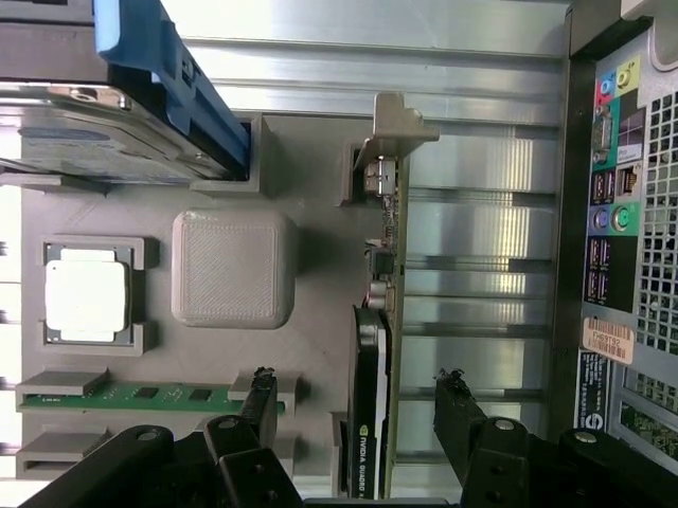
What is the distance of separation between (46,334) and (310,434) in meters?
0.16

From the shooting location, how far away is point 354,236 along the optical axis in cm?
24.0

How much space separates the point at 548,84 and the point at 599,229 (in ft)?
0.29

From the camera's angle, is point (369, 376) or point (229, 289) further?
point (369, 376)

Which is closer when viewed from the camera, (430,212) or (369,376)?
(369,376)

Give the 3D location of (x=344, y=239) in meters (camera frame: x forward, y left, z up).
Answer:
(0.240, -0.004, 0.011)

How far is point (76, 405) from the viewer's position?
213mm

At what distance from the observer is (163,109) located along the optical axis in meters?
0.10

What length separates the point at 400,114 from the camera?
11.7 cm

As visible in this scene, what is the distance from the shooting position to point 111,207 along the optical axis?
234 mm

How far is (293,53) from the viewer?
0.24 metres

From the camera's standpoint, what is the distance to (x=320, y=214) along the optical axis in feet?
0.78

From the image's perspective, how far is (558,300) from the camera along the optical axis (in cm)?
23.2

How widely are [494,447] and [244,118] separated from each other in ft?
0.55

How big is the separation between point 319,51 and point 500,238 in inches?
5.95

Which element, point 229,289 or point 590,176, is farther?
point 590,176

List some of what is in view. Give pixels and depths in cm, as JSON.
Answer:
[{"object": "gpu", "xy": [372, 360], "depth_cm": 16.5}, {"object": "tray", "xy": [319, 222], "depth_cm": 23.9}, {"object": "green memory stick", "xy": [139, 397], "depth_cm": 22.4}]

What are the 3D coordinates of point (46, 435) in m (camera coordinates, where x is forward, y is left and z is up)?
(0.236, 0.167, -0.101)
